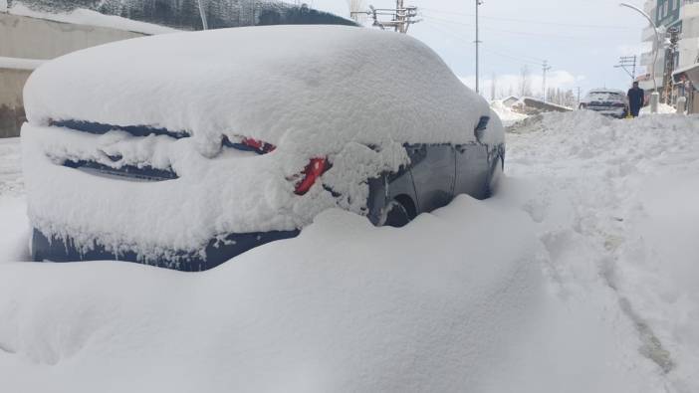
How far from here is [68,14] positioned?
1827 cm

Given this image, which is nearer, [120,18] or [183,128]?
[183,128]

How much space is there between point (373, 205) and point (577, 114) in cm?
1210

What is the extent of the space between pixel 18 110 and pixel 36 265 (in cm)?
1530

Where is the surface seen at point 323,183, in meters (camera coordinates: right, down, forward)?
(-0.12, -0.06, 2.33)

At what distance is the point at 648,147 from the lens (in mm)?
7539

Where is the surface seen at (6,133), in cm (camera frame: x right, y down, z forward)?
(-976, -178, 1488)

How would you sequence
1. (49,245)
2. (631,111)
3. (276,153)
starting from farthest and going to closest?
(631,111) → (49,245) → (276,153)

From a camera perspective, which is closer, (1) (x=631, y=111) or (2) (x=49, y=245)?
(2) (x=49, y=245)

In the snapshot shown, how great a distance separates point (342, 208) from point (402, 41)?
60.8 inches

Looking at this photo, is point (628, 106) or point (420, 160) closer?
point (420, 160)

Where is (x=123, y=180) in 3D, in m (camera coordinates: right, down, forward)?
(-1.08, -0.08, 2.50)

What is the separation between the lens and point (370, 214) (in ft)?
8.49

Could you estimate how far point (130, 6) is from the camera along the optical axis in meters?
20.9

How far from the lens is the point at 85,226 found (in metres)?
2.53

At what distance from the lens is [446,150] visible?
346cm

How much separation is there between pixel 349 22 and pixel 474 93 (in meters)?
28.0

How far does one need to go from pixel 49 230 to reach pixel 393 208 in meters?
1.79

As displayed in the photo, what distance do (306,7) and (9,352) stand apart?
2761 cm

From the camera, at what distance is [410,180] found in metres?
2.96

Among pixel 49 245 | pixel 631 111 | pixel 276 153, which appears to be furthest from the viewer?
pixel 631 111

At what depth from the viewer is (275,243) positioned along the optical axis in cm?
220

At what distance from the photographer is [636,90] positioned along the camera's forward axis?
19.7m
